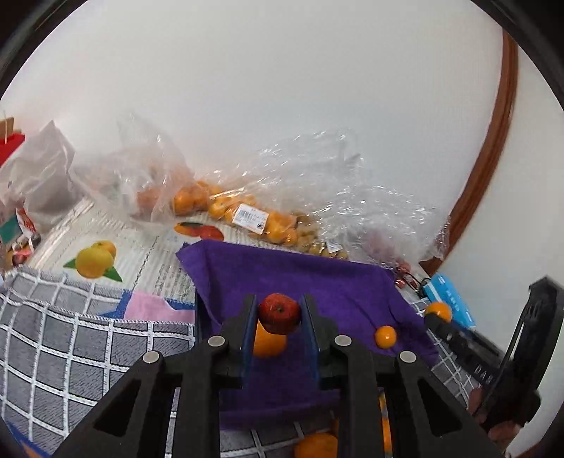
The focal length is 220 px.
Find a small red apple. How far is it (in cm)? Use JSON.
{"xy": [279, 310], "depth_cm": 10.6}
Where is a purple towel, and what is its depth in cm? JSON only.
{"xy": [357, 295], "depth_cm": 33.6}
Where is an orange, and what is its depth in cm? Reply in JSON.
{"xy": [441, 309], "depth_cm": 17.1}
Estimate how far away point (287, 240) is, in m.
0.377
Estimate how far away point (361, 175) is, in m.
0.425
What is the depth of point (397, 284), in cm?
42.5
